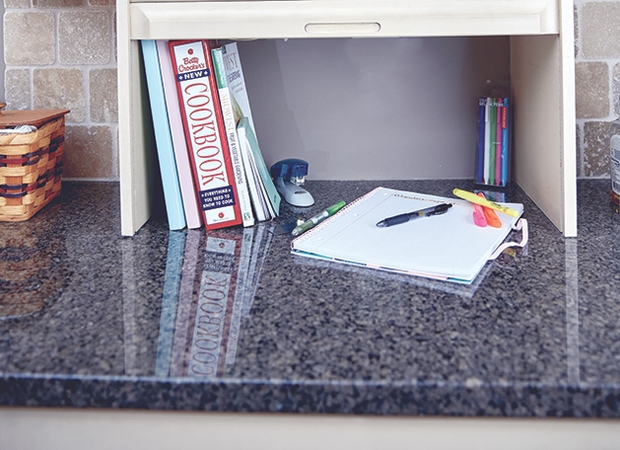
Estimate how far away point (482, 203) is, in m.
1.050
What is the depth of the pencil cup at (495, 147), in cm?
125.7
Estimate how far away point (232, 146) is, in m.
1.054
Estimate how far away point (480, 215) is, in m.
1.020
